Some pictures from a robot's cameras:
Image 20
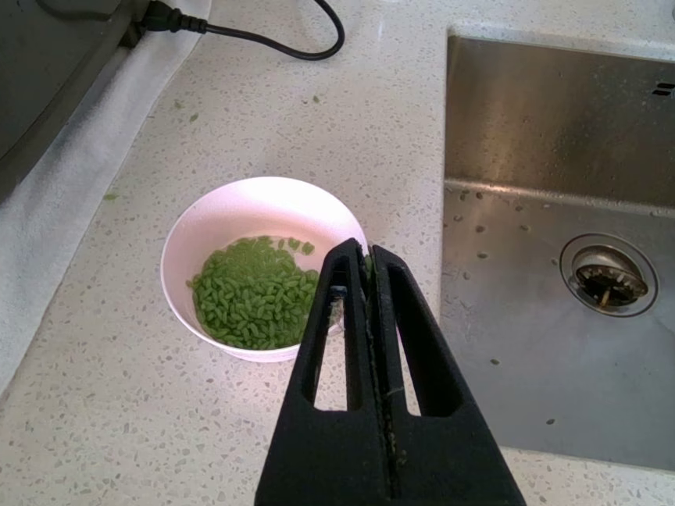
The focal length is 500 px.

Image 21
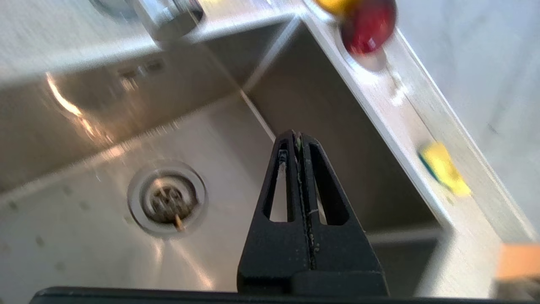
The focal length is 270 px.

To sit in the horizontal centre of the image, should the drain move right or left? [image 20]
Left.
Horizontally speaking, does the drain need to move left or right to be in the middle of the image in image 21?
Right.
